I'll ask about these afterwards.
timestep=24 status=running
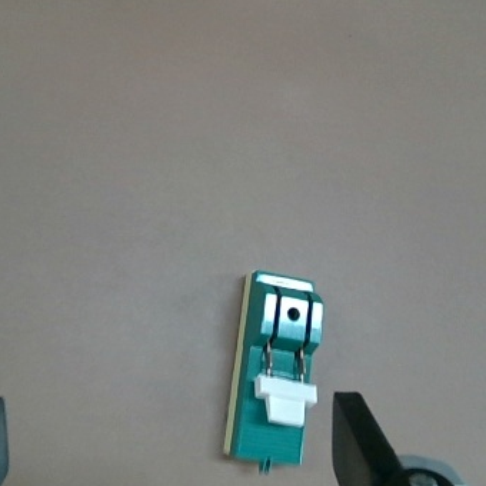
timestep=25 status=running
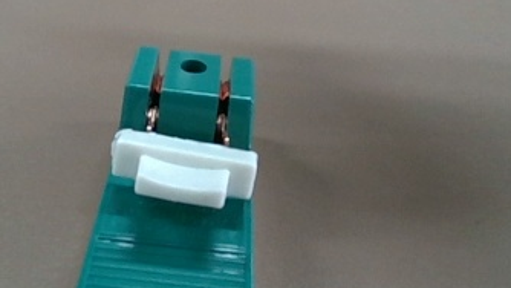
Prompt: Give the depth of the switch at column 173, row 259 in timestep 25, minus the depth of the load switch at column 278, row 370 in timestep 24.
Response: -19.9 centimetres

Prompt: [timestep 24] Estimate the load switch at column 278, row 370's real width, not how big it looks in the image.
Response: 5.0 centimetres

